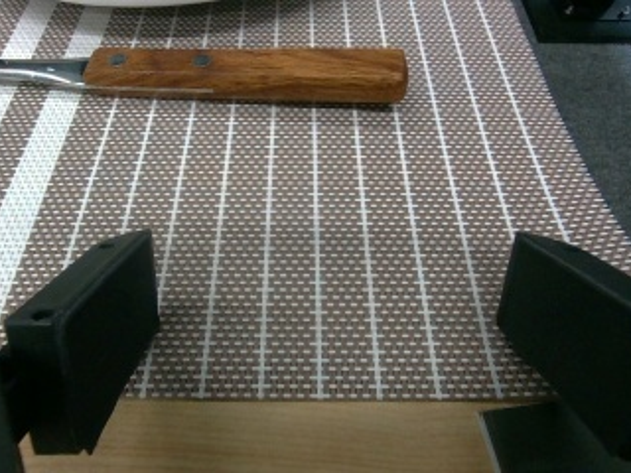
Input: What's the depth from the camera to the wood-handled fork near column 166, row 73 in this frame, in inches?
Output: 5
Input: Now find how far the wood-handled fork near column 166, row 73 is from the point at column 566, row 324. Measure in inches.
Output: 5
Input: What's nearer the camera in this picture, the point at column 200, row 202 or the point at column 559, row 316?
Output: point at column 559, row 316
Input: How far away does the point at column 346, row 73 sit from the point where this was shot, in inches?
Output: 5
